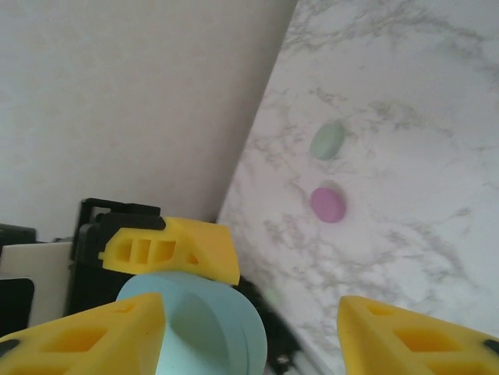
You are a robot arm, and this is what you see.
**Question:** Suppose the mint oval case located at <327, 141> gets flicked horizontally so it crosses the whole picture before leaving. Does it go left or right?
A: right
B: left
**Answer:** B

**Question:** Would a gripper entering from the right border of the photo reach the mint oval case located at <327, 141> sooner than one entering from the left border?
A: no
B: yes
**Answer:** B

